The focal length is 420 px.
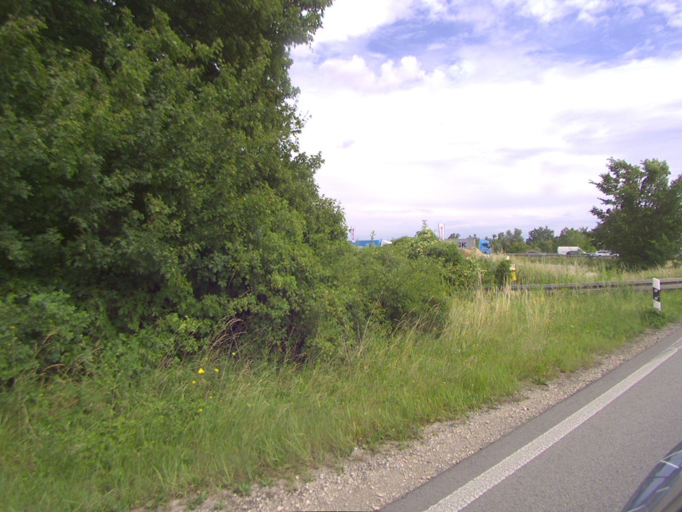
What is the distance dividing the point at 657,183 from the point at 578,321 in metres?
24.7

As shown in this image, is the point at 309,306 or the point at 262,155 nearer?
the point at 262,155

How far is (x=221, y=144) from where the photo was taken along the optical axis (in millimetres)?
5560

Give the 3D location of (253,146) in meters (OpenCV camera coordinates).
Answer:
(-1.07, -1.29, 5.13)

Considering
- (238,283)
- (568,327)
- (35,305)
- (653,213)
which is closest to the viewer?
(35,305)

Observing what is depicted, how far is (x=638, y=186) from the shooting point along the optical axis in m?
26.4

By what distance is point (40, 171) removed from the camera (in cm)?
421

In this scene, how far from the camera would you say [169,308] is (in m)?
5.37

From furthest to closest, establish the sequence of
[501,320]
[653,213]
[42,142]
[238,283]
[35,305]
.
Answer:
[653,213]
[501,320]
[238,283]
[35,305]
[42,142]

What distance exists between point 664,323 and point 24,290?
1072 centimetres

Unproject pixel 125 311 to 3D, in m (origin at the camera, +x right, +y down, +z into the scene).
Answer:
(-2.58, 0.64, 5.03)

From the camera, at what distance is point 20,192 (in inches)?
172

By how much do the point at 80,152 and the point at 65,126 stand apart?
1.93ft

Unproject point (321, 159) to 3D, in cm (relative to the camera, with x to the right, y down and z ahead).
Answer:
(-38, -176, 802)

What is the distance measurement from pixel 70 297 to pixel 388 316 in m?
5.07

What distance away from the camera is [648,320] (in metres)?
8.74

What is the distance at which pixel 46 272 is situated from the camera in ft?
15.5

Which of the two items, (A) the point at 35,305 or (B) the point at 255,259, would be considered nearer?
(A) the point at 35,305

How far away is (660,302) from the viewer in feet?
35.2

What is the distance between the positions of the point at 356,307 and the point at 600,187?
27914 mm

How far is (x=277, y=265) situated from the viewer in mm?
5408

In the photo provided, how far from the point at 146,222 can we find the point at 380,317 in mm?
4394

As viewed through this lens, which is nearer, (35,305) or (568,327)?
(35,305)
